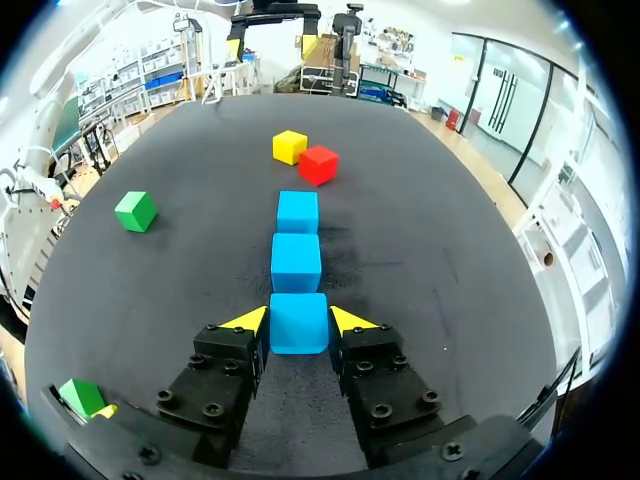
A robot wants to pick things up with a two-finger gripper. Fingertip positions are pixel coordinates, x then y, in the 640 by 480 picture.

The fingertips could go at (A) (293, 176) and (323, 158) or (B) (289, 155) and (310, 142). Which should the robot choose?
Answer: A

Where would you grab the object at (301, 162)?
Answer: [[302, 185], [344, 166]]

